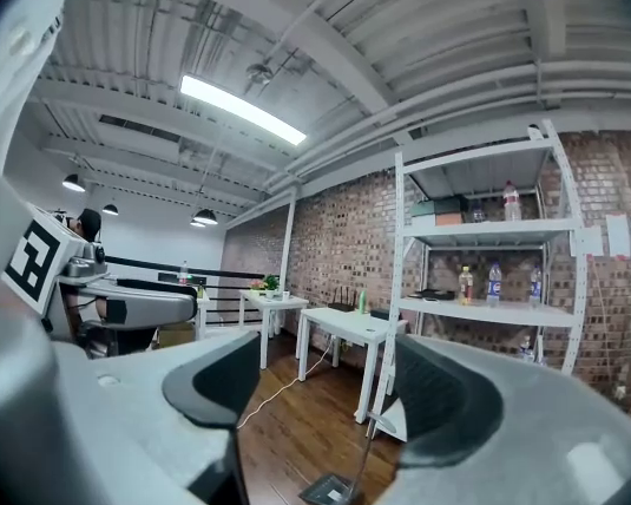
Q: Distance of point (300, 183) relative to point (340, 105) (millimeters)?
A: ~1560 millimeters.
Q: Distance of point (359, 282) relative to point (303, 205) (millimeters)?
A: ~1620 millimeters.
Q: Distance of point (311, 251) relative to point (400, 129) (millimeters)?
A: ~1892 millimeters.
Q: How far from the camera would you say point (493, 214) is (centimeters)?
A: ~98.4 centimeters.
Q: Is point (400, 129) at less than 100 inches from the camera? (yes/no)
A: Yes.
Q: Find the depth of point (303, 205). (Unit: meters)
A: ~2.874 meters.
